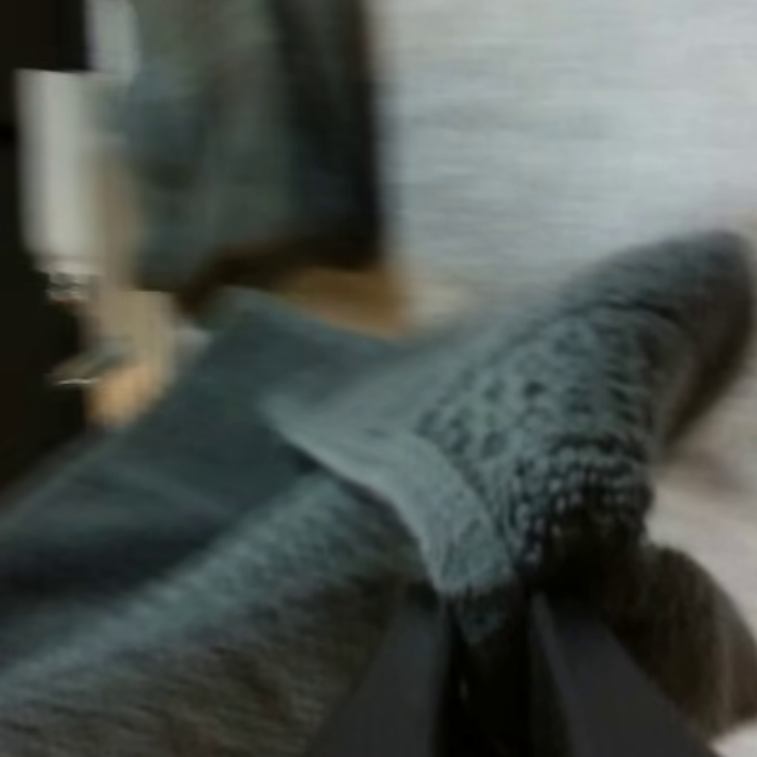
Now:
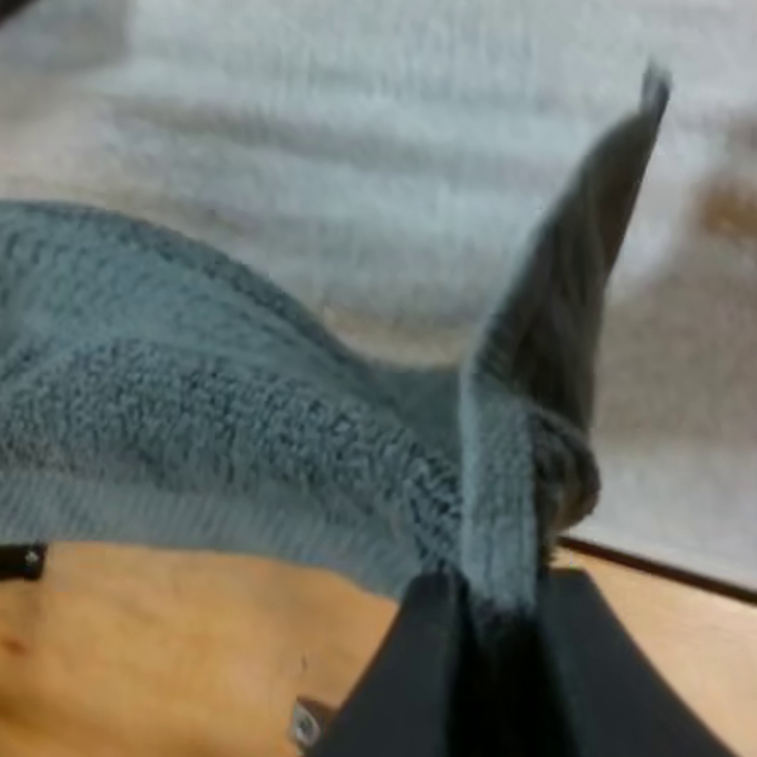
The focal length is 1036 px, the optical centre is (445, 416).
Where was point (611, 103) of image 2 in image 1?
out of view
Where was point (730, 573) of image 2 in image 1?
out of view
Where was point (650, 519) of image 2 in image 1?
out of view
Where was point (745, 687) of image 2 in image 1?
out of view
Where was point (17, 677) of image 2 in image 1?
out of view
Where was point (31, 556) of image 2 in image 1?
out of view
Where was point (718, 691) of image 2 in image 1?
out of view
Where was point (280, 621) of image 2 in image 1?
out of view
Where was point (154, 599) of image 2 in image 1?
out of view
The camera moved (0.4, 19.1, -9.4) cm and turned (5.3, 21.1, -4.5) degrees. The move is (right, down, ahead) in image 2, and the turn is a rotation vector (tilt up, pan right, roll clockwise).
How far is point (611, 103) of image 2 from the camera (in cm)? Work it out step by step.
Match in image 1: out of view, so can't triangulate
Depth ~ 40.7 cm
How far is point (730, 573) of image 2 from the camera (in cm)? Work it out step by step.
Match in image 1: out of view, so can't triangulate
Depth ~ 38.3 cm
